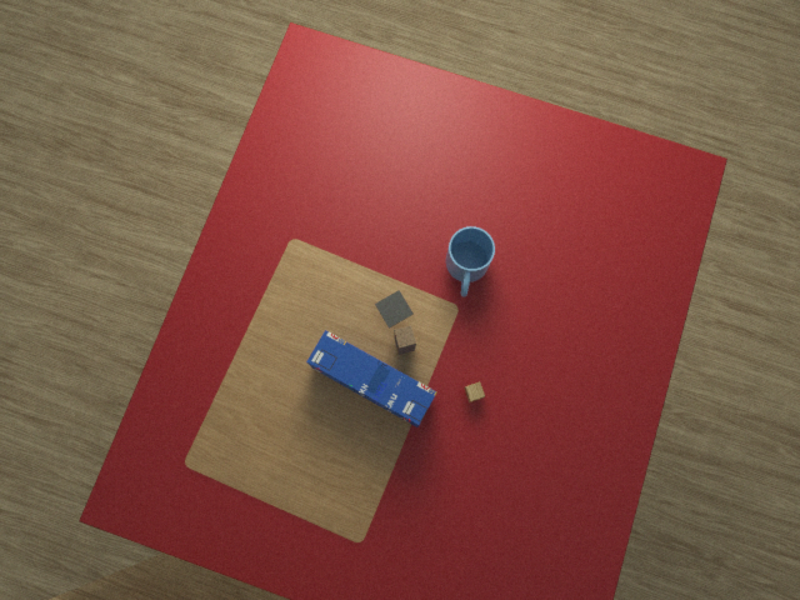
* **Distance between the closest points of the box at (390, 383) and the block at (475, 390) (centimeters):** 5.2 centimeters
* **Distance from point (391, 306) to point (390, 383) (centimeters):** 16.2 centimeters
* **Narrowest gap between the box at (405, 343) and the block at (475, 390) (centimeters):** 10.5 centimeters
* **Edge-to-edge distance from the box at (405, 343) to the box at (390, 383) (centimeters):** 3.2 centimeters
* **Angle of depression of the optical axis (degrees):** 77 degrees
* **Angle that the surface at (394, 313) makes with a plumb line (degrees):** 90 degrees
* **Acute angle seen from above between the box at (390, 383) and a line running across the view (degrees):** 29 degrees
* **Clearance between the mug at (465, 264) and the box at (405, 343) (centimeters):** 10.5 centimeters
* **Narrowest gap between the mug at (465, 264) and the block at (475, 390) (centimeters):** 14.6 centimeters
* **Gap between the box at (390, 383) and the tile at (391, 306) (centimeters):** 6.5 centimeters
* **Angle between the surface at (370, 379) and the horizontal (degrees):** 0 degrees
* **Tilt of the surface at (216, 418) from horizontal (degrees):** 0 degrees
